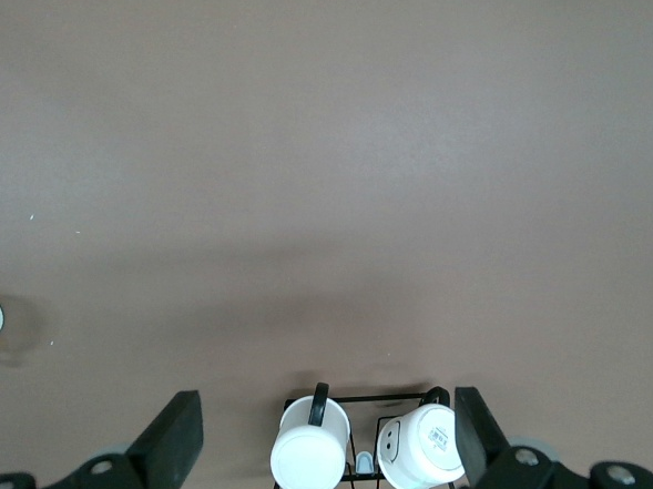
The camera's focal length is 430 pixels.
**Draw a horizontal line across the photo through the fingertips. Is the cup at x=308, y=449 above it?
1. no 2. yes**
1.

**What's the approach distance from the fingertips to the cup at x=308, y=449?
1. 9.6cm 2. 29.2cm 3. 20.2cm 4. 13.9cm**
2.

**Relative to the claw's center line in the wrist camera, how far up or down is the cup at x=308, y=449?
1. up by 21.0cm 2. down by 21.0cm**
2.

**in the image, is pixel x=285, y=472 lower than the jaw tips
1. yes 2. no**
1.

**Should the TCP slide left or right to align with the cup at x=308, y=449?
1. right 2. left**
2.

